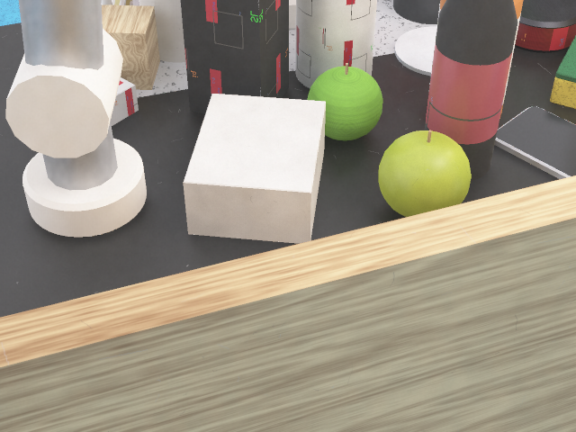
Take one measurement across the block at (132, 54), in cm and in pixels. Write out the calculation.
Actual size ≈ 7.9 cm
Edges: (127, 5), (136, 89)
Apparent size = √((136 - 127)² + (89 - 5)²) = 84 px
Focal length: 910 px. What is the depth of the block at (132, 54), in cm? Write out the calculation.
Distance from the camera = focal length × actual size / apparent size = 910 × 7.9 / 84 = 85.6 cm
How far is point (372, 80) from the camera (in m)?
0.78
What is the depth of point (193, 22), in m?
0.77
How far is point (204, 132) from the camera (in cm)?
72.6
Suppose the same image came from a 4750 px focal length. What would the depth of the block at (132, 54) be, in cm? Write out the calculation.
Distance from the camera = focal length × actual size / apparent size = 4750 × 7.9 / 84 = 446.7 cm
